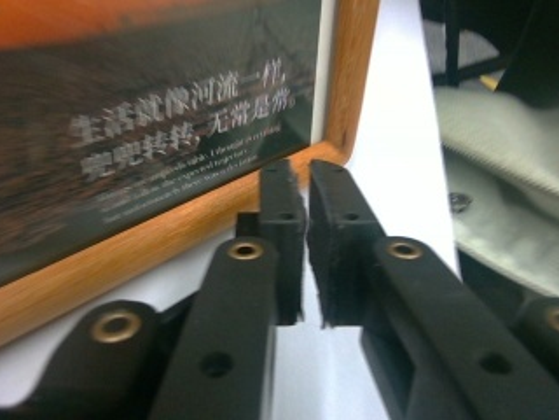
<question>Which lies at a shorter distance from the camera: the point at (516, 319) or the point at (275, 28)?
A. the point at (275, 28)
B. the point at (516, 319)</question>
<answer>B. the point at (516, 319)</answer>
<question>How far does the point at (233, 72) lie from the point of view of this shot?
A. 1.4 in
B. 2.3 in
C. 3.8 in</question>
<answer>C. 3.8 in</answer>
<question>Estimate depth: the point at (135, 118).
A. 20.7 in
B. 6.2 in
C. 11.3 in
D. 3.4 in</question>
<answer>D. 3.4 in</answer>
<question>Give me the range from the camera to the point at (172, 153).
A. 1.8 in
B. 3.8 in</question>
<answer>B. 3.8 in</answer>
